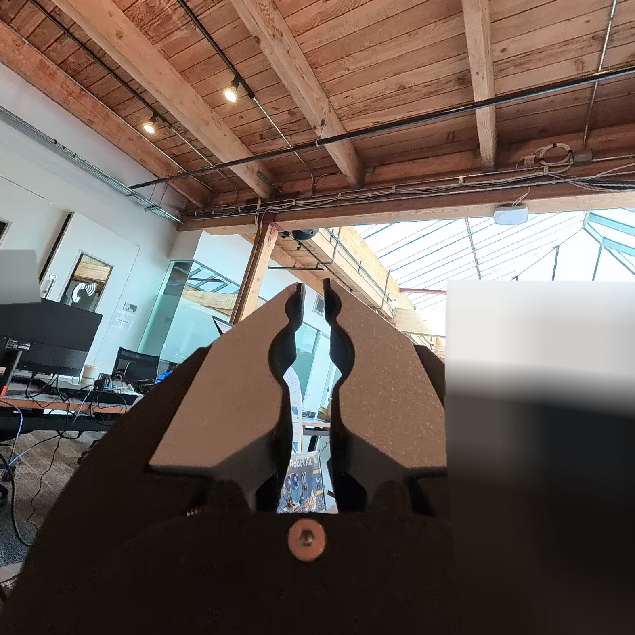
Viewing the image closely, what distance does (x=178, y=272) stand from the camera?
4958 millimetres

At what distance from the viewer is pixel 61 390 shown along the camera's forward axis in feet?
5.150

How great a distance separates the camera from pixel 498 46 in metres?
2.078

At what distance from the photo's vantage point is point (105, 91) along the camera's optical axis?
3.354 m

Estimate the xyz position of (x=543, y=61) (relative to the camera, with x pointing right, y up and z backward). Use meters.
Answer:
(1.480, 1.672, -2.101)

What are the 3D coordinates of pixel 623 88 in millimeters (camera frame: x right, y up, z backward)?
(2030, 1526, -2140)

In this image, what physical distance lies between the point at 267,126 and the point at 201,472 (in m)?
3.784

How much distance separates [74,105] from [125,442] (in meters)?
4.664

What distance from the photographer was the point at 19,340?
1384mm

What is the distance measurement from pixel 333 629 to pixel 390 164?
376.6 cm

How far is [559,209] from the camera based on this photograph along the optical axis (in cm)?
257.5

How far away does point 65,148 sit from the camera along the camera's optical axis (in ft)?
11.529

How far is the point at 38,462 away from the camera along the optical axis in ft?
8.421

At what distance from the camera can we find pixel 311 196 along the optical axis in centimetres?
374.2

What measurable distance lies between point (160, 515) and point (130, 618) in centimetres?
1.5

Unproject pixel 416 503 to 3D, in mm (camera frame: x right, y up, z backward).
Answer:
(19, -35, -61)

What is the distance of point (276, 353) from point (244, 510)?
44mm

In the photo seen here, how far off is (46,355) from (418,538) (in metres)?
1.875
